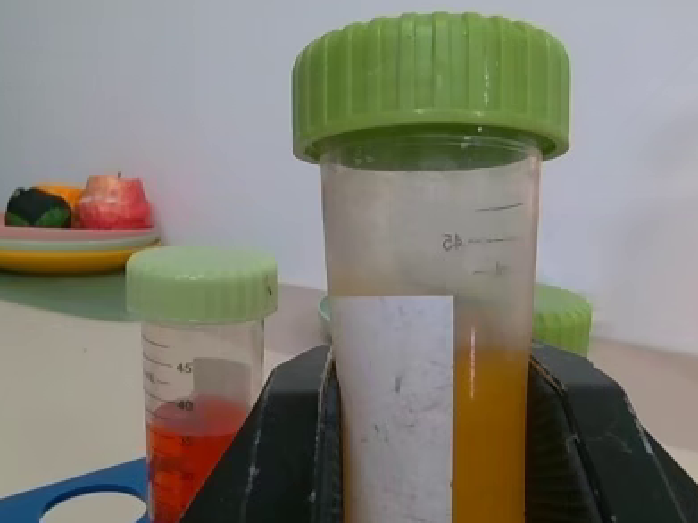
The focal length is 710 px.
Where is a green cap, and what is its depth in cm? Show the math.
Pixel: (175, 282)
Edge pixels: (127, 284), (277, 284)
Apparent span = 277 - 127 = 150 px
Real span: about 3.3 cm
Distance = focal length * real span / apparent span = 710 * 3.3 / 150 = 15.6 cm
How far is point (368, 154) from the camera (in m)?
0.08
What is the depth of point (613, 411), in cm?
7.6
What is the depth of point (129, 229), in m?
0.71
